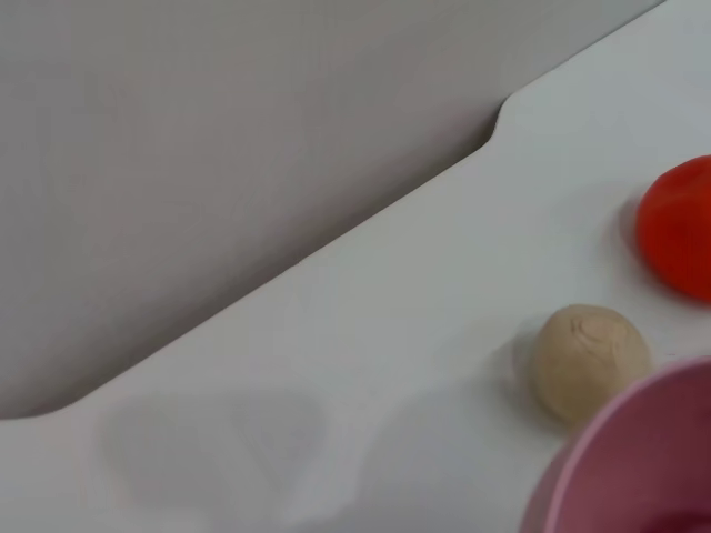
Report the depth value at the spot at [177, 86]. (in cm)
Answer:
28.1cm.
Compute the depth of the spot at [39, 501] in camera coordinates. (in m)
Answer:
0.314m.
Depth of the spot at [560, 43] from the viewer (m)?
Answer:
0.489m.
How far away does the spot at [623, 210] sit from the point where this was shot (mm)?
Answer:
431mm.
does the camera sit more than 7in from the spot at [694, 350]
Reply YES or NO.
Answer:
YES.
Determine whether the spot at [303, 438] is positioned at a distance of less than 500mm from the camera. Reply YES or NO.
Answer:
YES.
